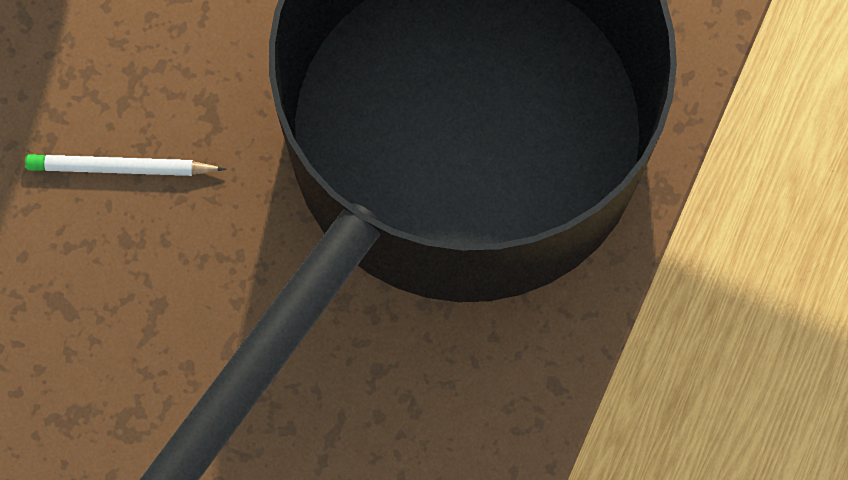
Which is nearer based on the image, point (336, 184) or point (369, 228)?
point (369, 228)

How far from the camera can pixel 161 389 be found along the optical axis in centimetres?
100.3

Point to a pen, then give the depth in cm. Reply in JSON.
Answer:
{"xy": [117, 165], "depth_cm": 102.8}

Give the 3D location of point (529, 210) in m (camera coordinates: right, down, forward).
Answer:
(0.057, -0.016, 1.026)

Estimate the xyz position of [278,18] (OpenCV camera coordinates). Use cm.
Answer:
(-7.2, -10.9, 93.7)

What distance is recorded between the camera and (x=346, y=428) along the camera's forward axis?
99.8 cm

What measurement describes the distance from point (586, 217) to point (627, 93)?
0.511 ft

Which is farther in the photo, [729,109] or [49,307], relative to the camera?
[729,109]

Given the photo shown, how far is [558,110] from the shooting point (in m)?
1.042

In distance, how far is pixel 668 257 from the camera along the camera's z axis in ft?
5.864

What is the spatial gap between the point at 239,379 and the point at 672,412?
0.937 meters

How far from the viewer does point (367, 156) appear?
103.4cm

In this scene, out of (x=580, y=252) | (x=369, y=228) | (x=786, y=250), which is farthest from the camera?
(x=786, y=250)

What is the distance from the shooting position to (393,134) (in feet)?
3.404

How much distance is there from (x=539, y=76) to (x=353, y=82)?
0.102 meters

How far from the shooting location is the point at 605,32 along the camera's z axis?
41.33 inches

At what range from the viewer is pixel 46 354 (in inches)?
39.68

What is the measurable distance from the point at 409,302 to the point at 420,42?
14.7cm
